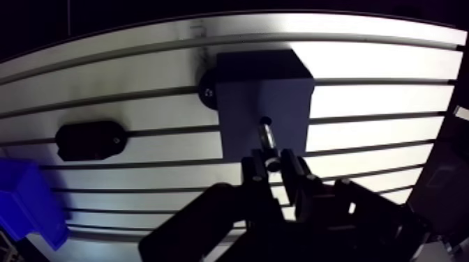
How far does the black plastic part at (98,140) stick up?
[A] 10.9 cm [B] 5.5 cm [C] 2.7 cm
[C] 2.7 cm
